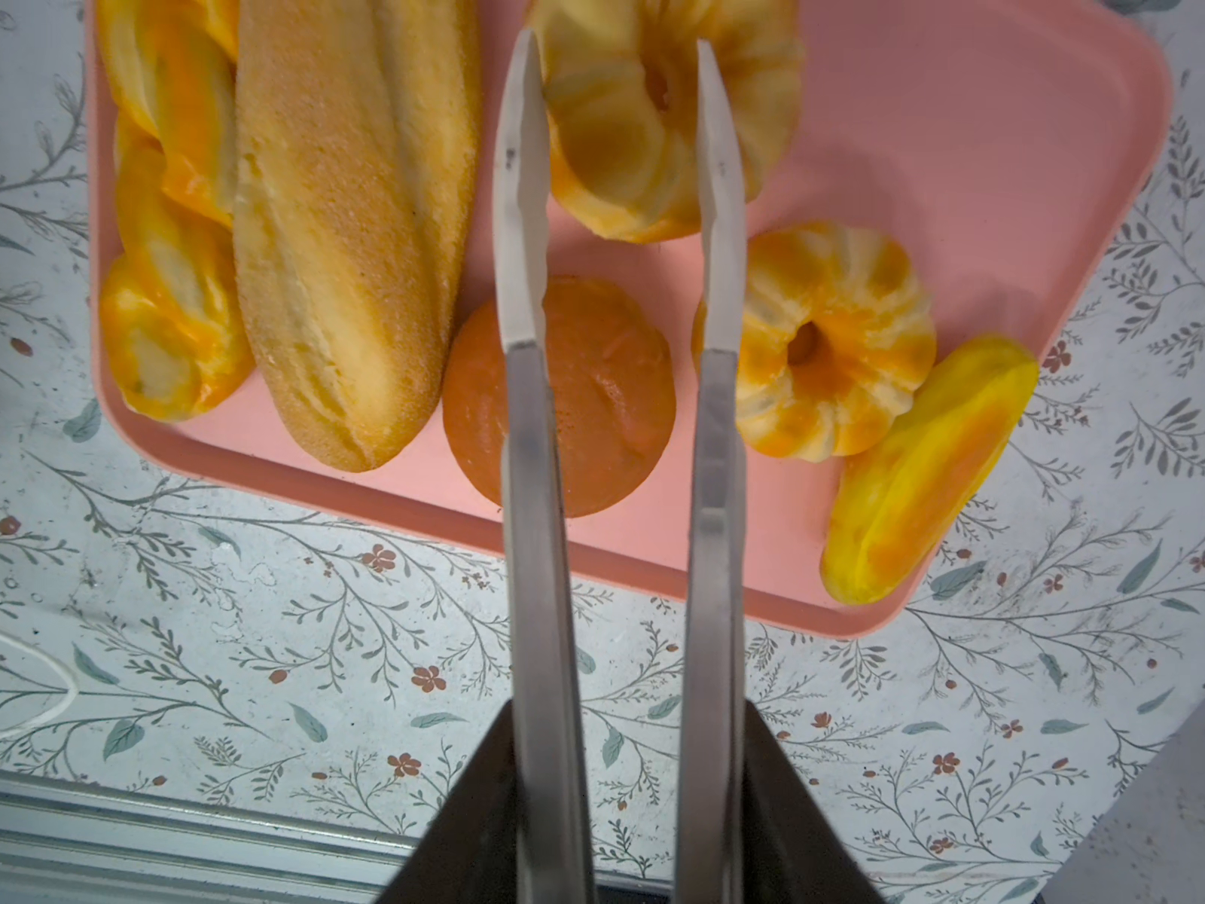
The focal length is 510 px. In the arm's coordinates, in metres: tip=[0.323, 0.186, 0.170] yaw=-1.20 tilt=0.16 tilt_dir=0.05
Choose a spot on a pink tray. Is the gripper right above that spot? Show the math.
Pink tray: at (985, 114)
Spot straight below the gripper: (612, 485)
Offset right in the image ≈ 0.150 m
Offset up in the image ≈ 0.130 m
Image right, in the arm's axes = (cos(yaw), sin(yaw)) = (cos(-1.20), sin(-1.20)) = (0.362, -0.932)
Image up, in the arm's axes = (-sin(yaw), cos(yaw)) = (0.932, 0.362)
Move = offset right × image right + offset up × image up = 0.150 × (0.362, -0.932) + 0.130 × (0.932, 0.362) = (0.175, -0.093) m
Goal = tip + move = (0.323, 0.186) + (0.175, -0.093) = (0.498, 0.093) m
Length of the move = √(0.175² + (-0.093)²) = 0.198 m
Lined up (within 0.02 m)? 0.198 ≥ 0.02, so no
